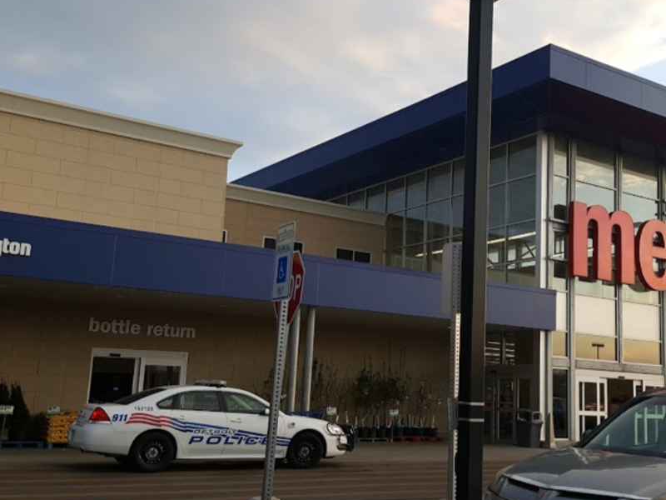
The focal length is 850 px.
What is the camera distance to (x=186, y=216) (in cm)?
2334

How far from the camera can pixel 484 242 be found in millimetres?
7790

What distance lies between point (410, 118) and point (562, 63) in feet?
20.3

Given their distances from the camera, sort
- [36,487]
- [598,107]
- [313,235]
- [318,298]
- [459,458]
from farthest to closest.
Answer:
[313,235] → [598,107] → [318,298] → [36,487] → [459,458]

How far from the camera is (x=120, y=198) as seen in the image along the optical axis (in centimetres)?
2258

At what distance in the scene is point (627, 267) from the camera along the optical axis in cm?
2695

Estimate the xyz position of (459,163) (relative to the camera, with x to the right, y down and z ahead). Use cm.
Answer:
(445, -302, 2952)

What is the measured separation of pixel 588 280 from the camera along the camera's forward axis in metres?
26.5

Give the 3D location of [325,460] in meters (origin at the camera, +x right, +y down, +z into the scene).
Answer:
(-0.16, 4.60, 18.63)

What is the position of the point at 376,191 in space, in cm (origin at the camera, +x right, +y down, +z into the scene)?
(173, -231, 3342)

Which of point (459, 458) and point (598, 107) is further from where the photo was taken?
point (598, 107)

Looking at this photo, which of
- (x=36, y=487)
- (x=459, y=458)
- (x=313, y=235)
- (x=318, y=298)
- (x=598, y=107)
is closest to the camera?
(x=459, y=458)

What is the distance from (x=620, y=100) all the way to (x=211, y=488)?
1673 cm

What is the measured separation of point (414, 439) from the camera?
25.7 m

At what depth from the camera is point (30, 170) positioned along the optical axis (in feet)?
71.2

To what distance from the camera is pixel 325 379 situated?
25.4m

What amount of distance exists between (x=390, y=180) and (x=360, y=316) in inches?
408

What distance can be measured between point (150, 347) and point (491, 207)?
38.4ft

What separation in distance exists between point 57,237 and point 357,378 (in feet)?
36.0

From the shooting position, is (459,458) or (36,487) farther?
(36,487)

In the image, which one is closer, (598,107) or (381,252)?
(598,107)

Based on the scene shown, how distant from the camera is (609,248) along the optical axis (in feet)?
87.7

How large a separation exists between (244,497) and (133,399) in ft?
12.6
